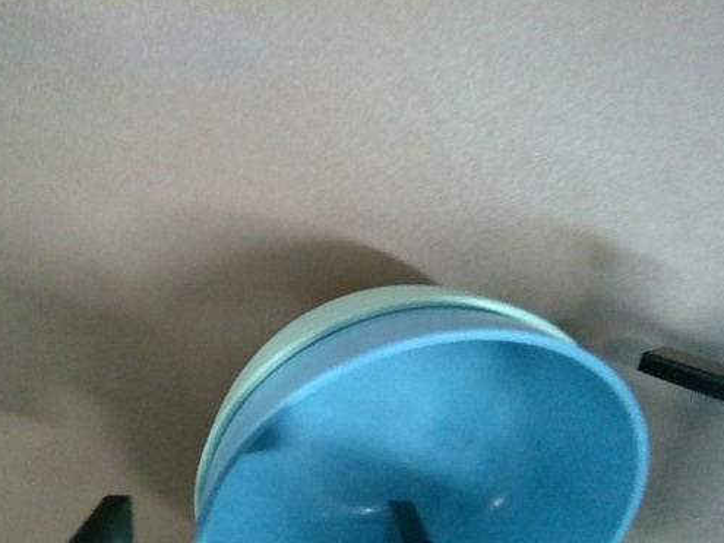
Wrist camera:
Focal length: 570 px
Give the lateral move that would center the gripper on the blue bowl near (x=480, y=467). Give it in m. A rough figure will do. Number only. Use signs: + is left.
-0.08
